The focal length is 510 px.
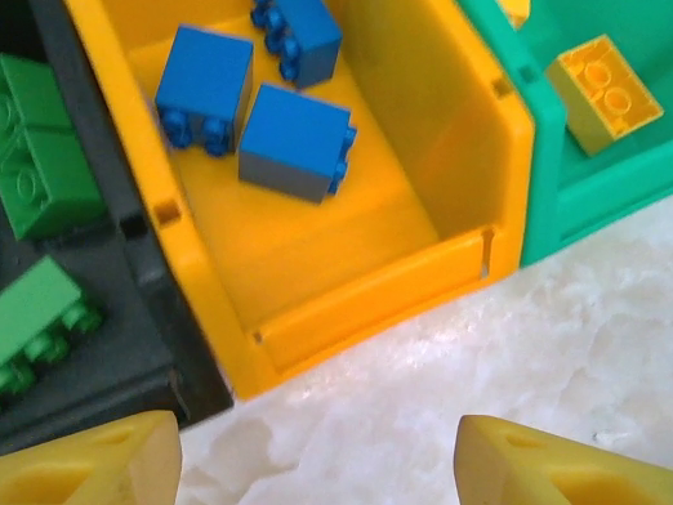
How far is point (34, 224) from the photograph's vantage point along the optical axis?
19.0 cm

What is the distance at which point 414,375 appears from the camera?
0.719 ft

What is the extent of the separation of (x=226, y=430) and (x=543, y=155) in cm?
15.7

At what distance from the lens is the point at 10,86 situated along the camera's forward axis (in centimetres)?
18.7

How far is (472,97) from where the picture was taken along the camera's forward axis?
17.5 centimetres

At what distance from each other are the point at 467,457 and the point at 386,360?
13.1cm

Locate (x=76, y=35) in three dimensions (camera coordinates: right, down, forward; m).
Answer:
(-0.079, -0.066, 0.151)

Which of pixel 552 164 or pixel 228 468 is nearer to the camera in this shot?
pixel 552 164

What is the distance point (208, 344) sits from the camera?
15.5 centimetres

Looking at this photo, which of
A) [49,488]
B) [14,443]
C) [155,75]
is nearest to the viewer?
[49,488]

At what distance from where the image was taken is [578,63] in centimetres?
25.2

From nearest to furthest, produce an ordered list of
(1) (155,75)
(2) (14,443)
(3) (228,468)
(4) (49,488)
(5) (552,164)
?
(4) (49,488)
(2) (14,443)
(5) (552,164)
(3) (228,468)
(1) (155,75)

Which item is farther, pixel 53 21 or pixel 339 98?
pixel 339 98

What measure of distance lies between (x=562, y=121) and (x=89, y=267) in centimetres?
18.7

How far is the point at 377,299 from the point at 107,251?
115mm

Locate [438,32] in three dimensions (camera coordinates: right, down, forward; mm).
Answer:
(35, -76, 177)

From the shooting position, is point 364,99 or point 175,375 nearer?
point 175,375

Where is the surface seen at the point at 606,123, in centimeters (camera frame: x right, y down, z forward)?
(12.4, -5.9, 23.6)

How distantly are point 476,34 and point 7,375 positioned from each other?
7.76 inches

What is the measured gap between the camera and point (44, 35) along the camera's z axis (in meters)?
0.148

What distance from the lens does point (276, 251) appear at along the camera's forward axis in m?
0.219

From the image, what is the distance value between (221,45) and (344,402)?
155mm

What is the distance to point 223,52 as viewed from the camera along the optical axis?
0.670ft
